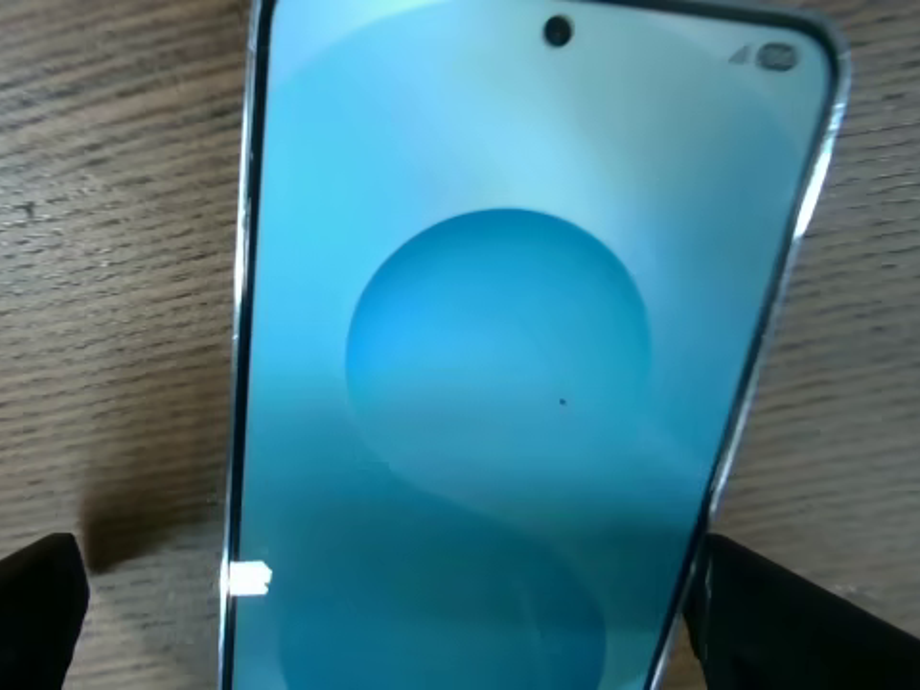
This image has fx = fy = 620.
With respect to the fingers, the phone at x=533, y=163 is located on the right.
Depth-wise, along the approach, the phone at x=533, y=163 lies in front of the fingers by 8 mm.
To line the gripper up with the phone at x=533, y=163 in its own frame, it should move 18 mm to the right and 59 mm up.
